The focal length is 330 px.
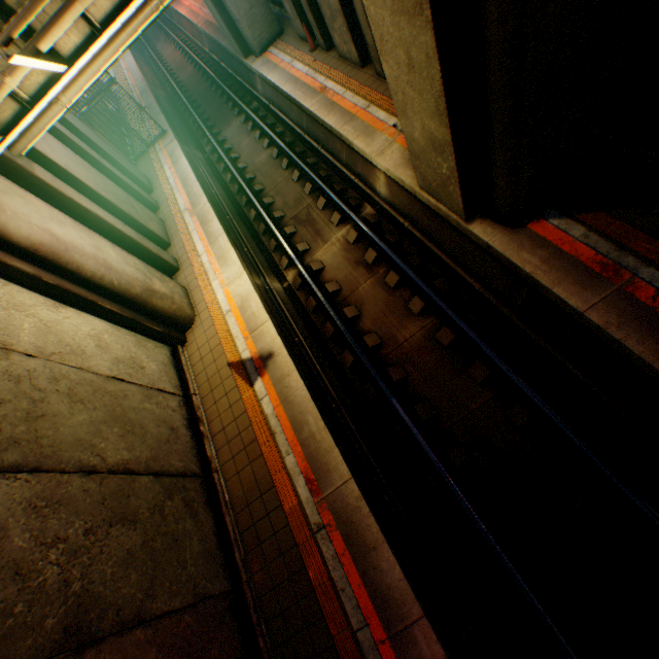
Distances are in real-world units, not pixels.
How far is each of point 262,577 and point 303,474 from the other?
1779 millimetres

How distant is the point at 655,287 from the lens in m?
4.76

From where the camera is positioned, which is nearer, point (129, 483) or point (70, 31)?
point (129, 483)

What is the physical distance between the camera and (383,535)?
5094 mm

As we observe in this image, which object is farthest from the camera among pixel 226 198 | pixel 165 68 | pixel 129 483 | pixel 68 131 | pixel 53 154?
pixel 165 68

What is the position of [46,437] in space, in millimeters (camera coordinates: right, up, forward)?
(-4008, -1526, 4672)

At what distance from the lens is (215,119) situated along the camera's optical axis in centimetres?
1647

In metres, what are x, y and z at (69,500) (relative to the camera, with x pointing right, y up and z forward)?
(-3.45, -2.28, 4.38)

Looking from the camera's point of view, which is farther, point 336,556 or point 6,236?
point 6,236

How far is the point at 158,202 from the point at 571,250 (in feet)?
44.6

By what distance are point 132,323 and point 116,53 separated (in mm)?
5588

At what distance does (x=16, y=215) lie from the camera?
232 inches

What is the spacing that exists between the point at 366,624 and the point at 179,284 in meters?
8.85

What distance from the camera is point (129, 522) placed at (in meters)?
4.83

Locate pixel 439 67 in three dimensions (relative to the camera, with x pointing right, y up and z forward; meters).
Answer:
(1.36, 3.26, 4.10)

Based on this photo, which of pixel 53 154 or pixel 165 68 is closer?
pixel 53 154

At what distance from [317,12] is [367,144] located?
226 inches

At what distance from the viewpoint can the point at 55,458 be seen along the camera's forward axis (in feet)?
15.0

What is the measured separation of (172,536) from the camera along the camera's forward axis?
5.24 meters

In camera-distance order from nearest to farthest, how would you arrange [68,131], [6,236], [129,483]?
[129,483], [6,236], [68,131]

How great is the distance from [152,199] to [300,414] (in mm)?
10982

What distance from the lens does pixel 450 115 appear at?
15.3 feet

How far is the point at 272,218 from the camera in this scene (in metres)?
11.1
